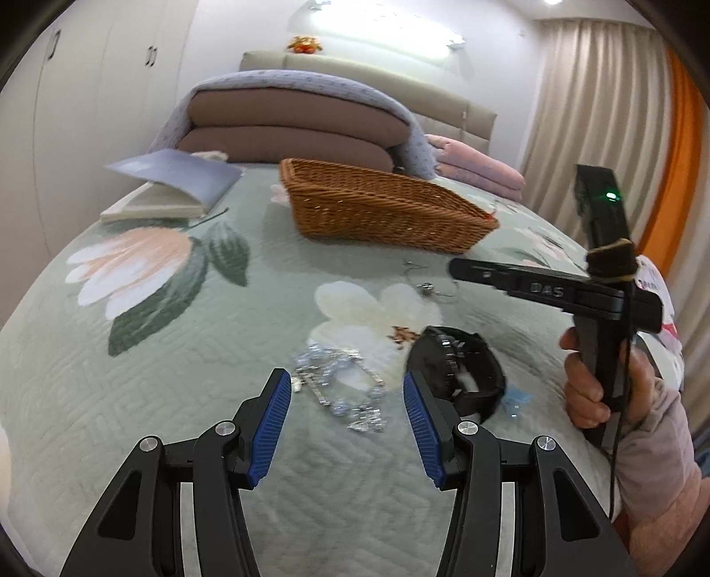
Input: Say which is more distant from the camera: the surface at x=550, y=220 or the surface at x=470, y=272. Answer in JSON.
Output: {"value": "surface at x=550, y=220"}
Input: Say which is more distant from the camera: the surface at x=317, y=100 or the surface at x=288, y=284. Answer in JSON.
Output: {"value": "surface at x=317, y=100"}
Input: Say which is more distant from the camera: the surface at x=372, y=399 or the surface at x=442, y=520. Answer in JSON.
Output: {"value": "surface at x=372, y=399"}
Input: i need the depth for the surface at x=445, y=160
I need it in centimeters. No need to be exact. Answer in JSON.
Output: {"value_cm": 124}
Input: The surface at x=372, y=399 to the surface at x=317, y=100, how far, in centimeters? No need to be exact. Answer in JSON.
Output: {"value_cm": 74}
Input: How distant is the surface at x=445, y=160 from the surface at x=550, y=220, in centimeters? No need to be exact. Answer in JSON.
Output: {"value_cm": 113}
